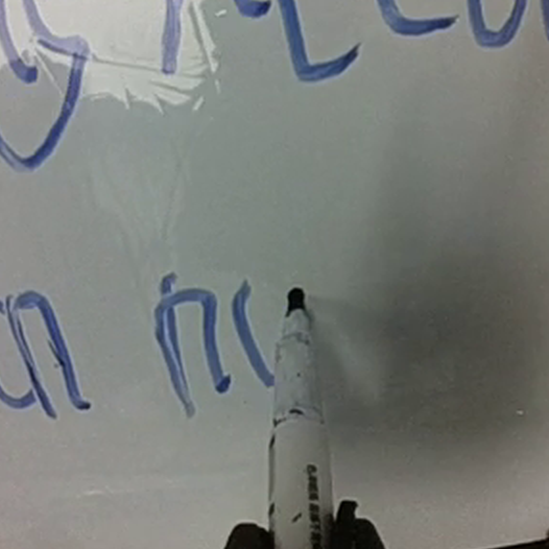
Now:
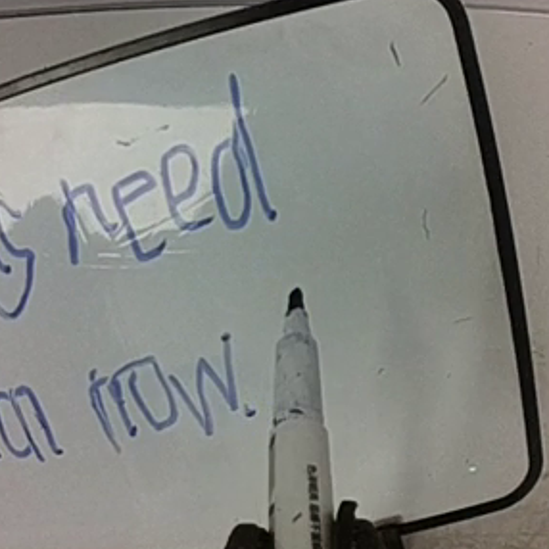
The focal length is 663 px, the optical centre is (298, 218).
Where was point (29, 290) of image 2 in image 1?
[68, 118]
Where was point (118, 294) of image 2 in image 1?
[245, 139]
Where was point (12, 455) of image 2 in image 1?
[1, 403]
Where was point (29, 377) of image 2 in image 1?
[46, 277]
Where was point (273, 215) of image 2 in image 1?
out of view
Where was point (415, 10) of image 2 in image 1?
out of view
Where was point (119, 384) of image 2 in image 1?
[216, 305]
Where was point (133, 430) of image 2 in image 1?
[224, 384]
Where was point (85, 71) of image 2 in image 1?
out of view
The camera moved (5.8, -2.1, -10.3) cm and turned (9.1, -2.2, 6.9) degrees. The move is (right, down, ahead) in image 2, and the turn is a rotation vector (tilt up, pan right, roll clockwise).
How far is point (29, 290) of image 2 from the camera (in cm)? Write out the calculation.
Same point in image 1: (68, 118)
Lens distortion: too large to triangulate
Depth ≈ 22.7 cm
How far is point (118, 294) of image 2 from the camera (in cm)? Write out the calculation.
Same point in image 1: (245, 139)
Lens distortion: too large to triangulate
Depth ≈ 22.7 cm
